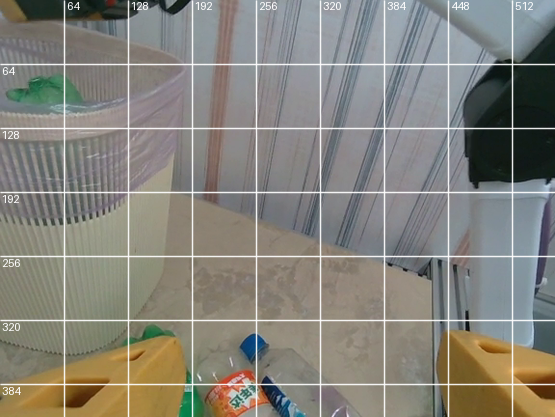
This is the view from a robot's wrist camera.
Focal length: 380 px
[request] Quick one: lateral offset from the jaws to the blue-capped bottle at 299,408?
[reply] 0.8 centimetres left
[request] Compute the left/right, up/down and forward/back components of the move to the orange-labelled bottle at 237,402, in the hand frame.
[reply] 6.8 centimetres left / 25.8 centimetres down / 17.9 centimetres forward
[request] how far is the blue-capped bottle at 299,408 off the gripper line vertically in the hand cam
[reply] 27.9 centimetres down
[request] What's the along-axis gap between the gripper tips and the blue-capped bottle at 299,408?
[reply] 18.9 centimetres
